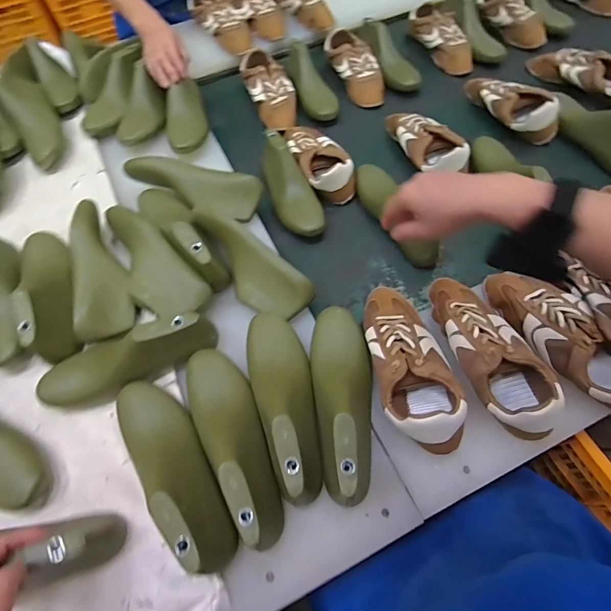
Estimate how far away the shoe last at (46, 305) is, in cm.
57.9
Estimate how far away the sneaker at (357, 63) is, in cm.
92.3
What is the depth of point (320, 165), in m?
0.73
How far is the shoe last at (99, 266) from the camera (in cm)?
60.0
